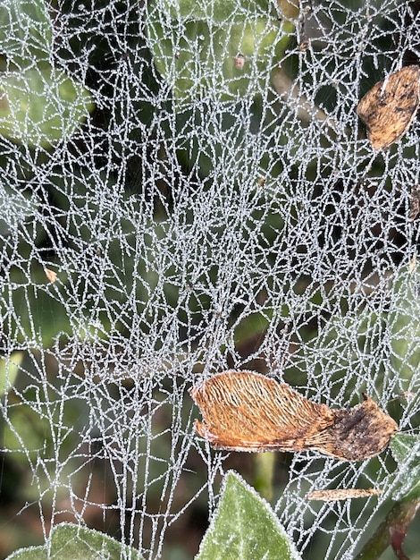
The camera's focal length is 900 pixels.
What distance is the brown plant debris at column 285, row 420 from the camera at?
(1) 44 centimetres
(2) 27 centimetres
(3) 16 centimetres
(3) 16 centimetres
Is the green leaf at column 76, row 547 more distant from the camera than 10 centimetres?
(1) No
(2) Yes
(2) Yes
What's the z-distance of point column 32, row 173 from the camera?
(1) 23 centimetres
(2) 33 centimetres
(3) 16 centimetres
(3) 16 centimetres
